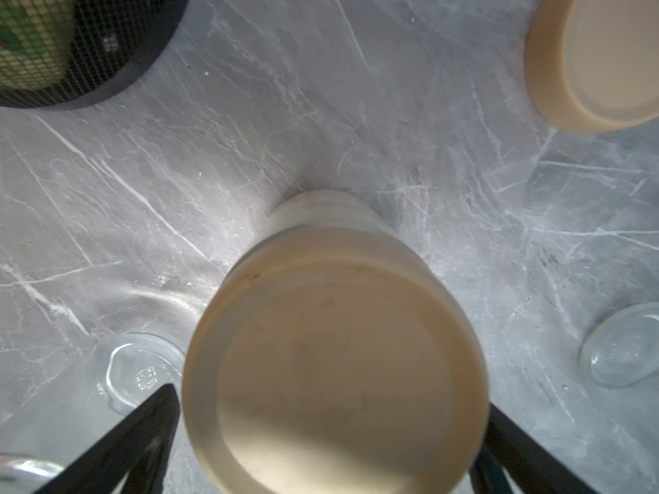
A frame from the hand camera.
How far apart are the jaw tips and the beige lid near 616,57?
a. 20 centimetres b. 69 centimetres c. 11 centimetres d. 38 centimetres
a.
